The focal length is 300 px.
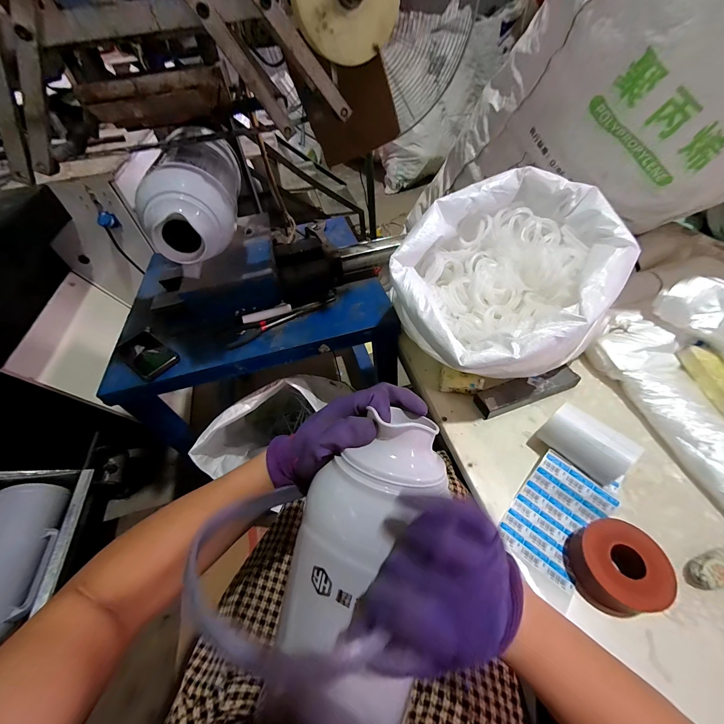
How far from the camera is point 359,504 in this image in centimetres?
26.9

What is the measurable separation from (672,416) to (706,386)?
0.349ft

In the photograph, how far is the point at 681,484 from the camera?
0.470 m

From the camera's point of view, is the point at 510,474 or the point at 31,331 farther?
the point at 31,331

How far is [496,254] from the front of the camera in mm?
579

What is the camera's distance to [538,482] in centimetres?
48.1

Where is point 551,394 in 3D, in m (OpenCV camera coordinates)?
(0.365, 0.064, 0.588)

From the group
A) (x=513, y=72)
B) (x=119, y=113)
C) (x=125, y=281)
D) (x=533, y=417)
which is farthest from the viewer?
(x=125, y=281)

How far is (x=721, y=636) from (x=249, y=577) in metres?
0.601

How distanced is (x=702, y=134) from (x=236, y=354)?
91.5cm

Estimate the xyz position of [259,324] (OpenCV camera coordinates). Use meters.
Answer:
(-0.235, -0.085, 0.699)

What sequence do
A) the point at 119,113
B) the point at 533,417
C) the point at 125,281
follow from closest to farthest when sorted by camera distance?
1. the point at 119,113
2. the point at 533,417
3. the point at 125,281

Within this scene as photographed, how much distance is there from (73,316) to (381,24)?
4.367 ft

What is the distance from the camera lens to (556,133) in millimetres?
625

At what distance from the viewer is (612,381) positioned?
1.967ft

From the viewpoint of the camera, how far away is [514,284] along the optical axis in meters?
0.558

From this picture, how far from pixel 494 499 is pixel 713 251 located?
3.270 ft

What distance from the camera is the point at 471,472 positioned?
513 millimetres

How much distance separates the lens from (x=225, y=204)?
1.690 ft

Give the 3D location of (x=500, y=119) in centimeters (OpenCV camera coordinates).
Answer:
(32.7, -57.0, 71.7)

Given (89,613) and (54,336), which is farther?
(54,336)

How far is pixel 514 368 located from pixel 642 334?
0.318 metres

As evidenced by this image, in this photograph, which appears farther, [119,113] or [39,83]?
[119,113]
